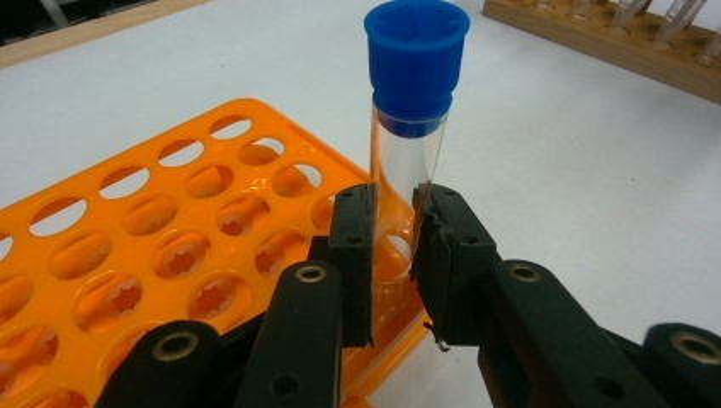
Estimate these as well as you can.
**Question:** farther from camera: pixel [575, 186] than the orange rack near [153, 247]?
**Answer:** Yes.

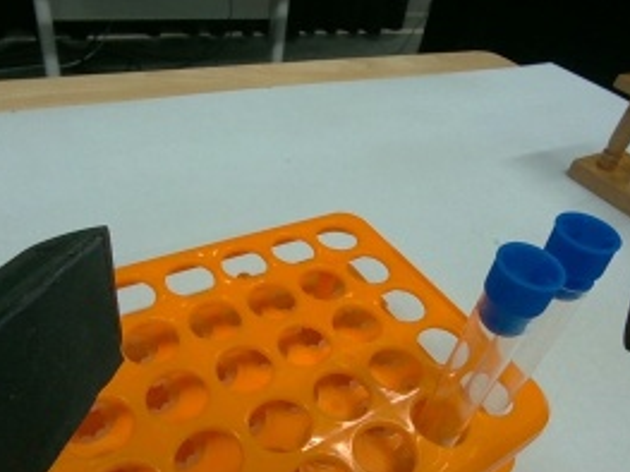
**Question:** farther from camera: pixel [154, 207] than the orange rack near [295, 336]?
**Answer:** Yes.

